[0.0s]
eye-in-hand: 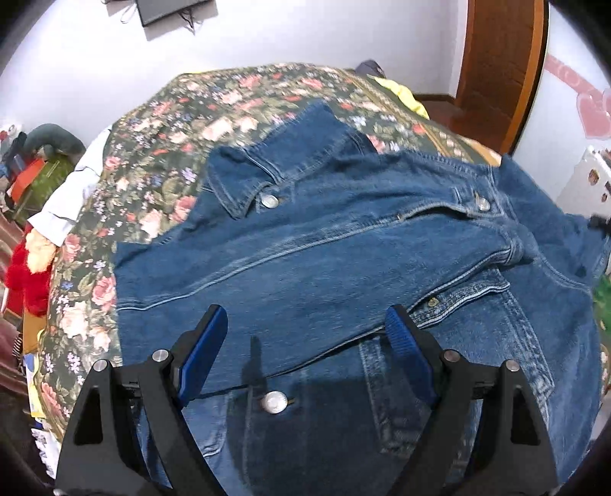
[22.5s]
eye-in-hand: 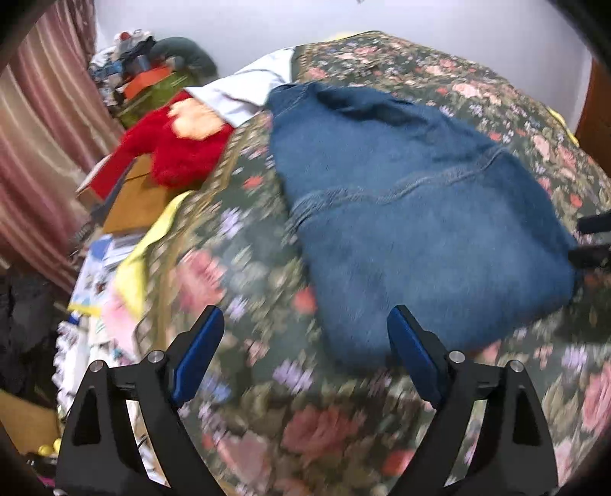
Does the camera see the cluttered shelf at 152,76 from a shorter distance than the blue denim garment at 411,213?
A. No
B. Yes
A
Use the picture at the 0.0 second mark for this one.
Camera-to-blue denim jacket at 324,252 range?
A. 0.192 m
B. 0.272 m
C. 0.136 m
A
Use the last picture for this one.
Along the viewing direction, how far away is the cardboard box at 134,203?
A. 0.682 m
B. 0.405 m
B
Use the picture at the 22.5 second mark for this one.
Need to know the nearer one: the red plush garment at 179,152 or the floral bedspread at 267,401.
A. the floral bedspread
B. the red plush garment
A
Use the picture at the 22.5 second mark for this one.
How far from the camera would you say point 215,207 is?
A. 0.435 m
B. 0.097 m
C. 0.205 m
C
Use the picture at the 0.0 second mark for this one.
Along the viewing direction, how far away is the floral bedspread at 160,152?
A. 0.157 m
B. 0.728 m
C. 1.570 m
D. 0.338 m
D
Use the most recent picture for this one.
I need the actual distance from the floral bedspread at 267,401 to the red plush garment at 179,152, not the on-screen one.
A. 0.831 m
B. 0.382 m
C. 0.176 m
B
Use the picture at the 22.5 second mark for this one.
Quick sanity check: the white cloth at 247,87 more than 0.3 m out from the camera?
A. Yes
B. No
A
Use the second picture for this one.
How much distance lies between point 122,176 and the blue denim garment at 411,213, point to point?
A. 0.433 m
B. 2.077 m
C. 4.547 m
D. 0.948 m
D
